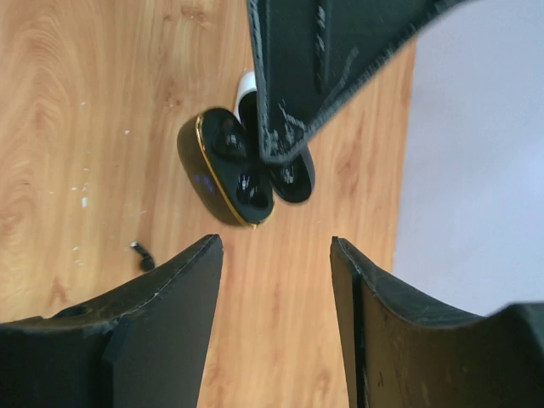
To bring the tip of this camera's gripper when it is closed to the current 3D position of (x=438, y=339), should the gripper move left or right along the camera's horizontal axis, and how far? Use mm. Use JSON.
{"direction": "right", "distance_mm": 19}

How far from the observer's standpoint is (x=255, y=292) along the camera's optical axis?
0.432m

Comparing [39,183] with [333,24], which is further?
[39,183]

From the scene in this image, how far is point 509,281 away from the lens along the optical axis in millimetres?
490

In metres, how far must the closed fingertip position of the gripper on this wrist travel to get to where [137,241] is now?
0.228

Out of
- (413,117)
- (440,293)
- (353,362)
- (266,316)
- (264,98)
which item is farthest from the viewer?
(413,117)

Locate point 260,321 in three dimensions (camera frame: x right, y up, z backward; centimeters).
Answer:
(-1.3, -14.1, -43.9)

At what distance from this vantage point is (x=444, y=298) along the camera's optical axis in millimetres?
554

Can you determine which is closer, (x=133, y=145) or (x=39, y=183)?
(x=39, y=183)

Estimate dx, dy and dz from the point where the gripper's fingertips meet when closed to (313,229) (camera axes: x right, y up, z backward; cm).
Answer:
(5.4, -1.7, -34.0)

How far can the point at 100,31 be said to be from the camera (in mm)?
310

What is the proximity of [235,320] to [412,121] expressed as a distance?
1.497ft

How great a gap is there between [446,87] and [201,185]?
0.576 m

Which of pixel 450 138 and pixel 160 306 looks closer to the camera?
pixel 160 306

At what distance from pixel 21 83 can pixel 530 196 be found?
58.6 centimetres

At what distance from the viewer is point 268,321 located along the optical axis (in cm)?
44.7

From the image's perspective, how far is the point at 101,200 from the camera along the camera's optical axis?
0.318 meters

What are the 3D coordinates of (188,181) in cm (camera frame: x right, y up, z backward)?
(-8.3, 2.2, -36.9)

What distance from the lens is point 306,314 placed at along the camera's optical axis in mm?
490

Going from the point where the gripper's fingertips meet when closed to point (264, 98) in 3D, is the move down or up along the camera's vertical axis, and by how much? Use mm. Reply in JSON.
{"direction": "up", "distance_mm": 57}

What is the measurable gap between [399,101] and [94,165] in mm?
499

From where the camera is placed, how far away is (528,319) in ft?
0.105

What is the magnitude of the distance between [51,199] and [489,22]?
64.3cm

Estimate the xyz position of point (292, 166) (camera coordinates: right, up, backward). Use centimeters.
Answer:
(0.9, 1.6, -15.3)

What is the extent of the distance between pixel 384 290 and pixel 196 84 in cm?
33.2

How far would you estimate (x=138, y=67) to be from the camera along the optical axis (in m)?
0.332

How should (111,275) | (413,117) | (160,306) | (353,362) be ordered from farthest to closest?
(413,117) > (111,275) > (353,362) > (160,306)
